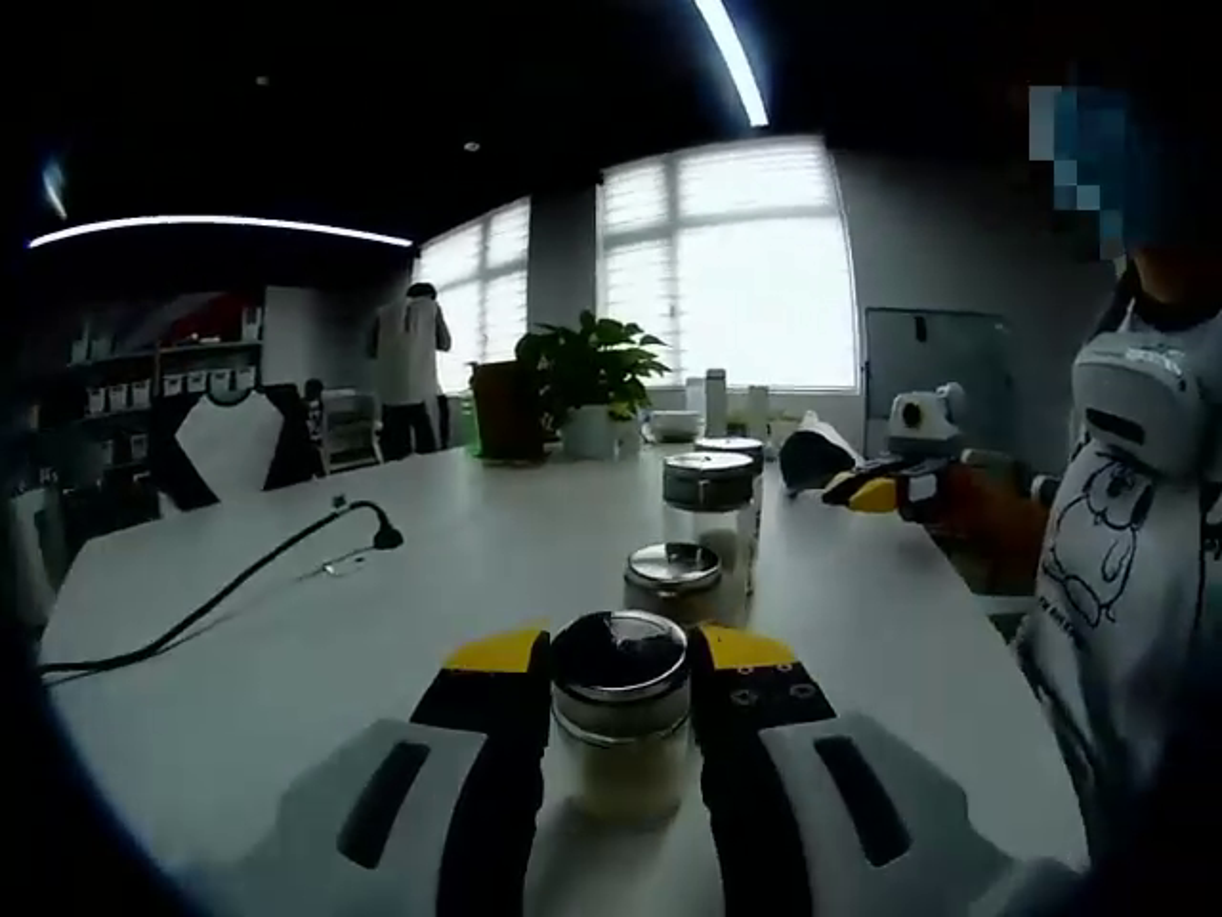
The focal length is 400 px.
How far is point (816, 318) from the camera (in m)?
2.157
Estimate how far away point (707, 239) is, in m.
2.377
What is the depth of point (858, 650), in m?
0.210
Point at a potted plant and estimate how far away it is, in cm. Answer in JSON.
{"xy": [592, 367], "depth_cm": 97.3}
